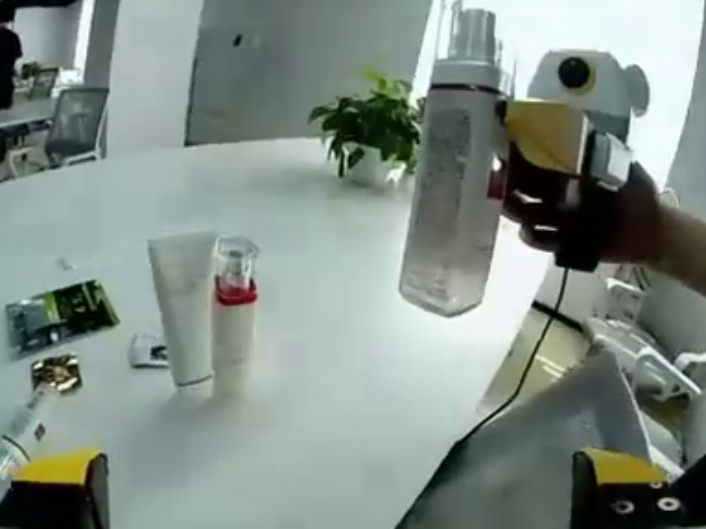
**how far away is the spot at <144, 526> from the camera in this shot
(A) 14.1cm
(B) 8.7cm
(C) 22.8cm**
C

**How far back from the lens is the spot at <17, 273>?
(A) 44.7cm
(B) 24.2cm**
A

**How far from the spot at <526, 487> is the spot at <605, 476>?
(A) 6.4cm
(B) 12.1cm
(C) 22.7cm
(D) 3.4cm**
C

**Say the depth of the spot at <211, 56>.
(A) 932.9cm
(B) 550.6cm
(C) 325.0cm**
C

